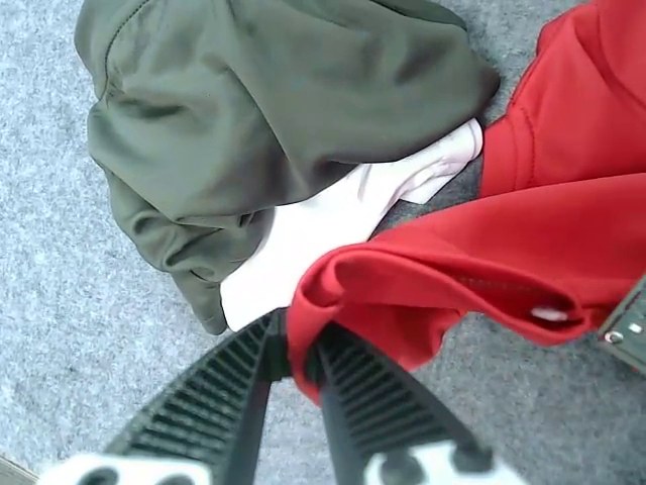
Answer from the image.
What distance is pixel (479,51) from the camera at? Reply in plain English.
The picture puts pixel (479,51) at a depth of 25 cm.
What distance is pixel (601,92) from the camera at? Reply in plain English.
The picture puts pixel (601,92) at a depth of 22 cm.
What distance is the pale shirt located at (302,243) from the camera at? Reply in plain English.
The picture puts the pale shirt located at (302,243) at a depth of 24 cm.
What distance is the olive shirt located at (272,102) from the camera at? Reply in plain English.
The picture puts the olive shirt located at (272,102) at a depth of 19 cm.
